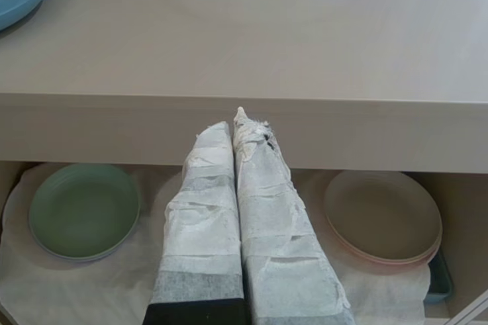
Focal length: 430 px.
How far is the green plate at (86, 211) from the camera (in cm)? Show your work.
Actual size: about 19.5 cm
Opposite edges: (28, 211), (140, 211)
Size in the image = 140 - 28 = 112 px
Depth = focal length * actual size / size in the image = 430 * 19.5 / 112 = 74.9 cm
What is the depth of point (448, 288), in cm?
68.7
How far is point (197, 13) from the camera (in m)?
0.409
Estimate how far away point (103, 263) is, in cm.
70.1
